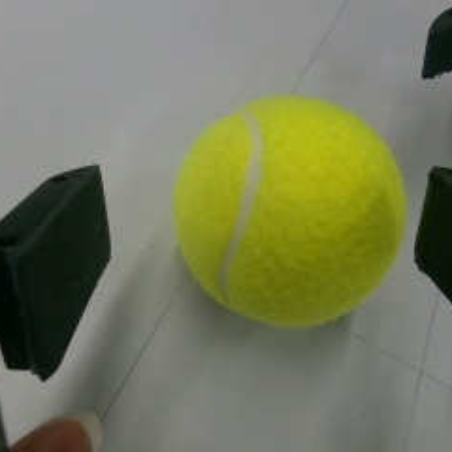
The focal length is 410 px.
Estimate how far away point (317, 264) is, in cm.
9.6
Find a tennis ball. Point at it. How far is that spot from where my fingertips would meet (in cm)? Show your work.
Where the fingertips would meet: at (255, 208), depth ≈ 10.8 cm
Tennis ball: at (290, 196), depth ≈ 9.3 cm
Ahead = object depth - fingertip depth = 9.3 - 10.8 = -1.5 cm
Right of the fingertips ≈ 0.8 cm
Down from the fingertips ≈ -0.2 cm
Distance = √(ahead² + right² + down²) = √((-1.5)² + 0.8² + (-0.2)²) = 1.7 cm
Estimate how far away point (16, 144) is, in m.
0.15
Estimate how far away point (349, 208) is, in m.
0.09
